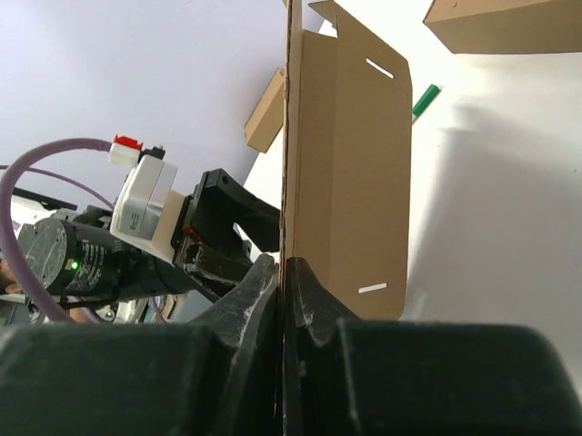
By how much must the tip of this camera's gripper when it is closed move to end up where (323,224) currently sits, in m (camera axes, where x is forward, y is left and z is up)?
(0.073, -0.024, 0.013)

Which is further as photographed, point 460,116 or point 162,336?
point 460,116

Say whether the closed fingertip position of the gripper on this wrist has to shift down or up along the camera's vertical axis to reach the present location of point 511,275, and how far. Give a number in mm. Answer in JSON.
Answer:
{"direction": "down", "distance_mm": 33}

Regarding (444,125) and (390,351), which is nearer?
(390,351)

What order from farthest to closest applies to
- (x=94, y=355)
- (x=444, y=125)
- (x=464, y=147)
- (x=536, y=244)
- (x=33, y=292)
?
(x=444, y=125), (x=464, y=147), (x=536, y=244), (x=33, y=292), (x=94, y=355)

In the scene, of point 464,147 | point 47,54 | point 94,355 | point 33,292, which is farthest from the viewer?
point 47,54

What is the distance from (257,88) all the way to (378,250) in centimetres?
73.1

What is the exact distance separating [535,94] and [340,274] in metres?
0.265

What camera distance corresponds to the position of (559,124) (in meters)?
0.304

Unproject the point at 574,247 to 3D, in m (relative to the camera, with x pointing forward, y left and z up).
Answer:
(0.267, -0.216, -0.024)

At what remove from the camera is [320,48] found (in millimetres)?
218

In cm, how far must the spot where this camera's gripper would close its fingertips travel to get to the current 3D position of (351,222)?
11.3

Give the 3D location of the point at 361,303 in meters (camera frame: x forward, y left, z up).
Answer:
(0.272, -0.055, -0.068)

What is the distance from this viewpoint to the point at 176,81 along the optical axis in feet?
2.783

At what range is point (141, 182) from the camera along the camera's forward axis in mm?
217

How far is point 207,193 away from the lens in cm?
28.1

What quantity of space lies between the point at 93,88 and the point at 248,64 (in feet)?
1.190

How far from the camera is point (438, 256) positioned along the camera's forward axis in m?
0.366

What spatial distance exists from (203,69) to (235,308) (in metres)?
0.877

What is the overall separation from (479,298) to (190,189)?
0.801m

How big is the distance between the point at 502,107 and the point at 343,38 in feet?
0.707

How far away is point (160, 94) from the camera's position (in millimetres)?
851

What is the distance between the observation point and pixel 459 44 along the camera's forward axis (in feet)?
1.347

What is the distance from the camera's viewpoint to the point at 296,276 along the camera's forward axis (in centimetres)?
11.1

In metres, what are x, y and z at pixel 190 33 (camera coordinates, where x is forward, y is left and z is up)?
(0.814, 0.226, 0.419)

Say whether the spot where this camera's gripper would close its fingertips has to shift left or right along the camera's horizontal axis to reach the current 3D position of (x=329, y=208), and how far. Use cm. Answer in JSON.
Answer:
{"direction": "right", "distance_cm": 2.8}

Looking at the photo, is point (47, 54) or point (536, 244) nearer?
point (536, 244)
